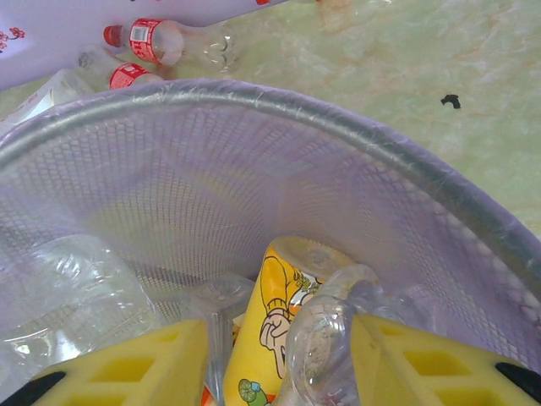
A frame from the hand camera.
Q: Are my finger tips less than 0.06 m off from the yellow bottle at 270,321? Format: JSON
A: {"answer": false}
